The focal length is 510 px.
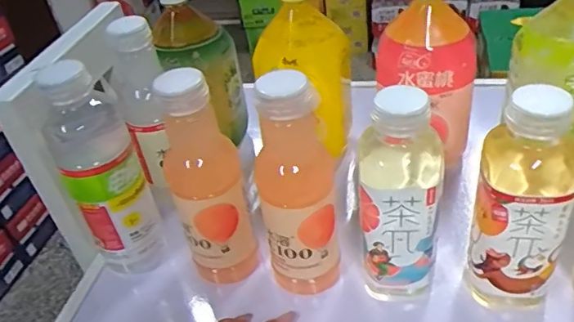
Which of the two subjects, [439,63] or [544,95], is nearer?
[544,95]

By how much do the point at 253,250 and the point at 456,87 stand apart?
256 millimetres

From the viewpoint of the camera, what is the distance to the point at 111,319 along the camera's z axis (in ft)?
1.54

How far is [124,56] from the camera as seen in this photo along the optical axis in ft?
1.59

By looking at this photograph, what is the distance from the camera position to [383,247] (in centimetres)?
40.8

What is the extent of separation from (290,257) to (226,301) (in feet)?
0.33

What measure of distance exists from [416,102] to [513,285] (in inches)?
6.72

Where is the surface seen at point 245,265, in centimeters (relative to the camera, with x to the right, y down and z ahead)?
(-3.8, 9.6, 47.1)

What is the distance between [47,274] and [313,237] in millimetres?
1961

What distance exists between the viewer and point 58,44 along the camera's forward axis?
0.50m

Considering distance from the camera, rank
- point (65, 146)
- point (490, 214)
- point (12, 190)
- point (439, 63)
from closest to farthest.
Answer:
point (490, 214), point (65, 146), point (439, 63), point (12, 190)

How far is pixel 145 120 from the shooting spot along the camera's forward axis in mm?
505

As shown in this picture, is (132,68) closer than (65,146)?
No

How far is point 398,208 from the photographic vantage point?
380 mm

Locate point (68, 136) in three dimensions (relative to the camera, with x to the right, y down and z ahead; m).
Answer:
(-0.181, -0.021, 0.424)

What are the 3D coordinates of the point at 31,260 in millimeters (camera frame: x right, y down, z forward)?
(-1020, 397, 2045)

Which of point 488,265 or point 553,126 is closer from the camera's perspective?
point 553,126

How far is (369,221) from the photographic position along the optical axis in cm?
39.7

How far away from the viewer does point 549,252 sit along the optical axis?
1.239 feet

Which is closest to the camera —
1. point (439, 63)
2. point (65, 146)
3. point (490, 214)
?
point (490, 214)

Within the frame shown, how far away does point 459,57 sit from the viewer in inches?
19.38

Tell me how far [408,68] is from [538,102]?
0.584 ft
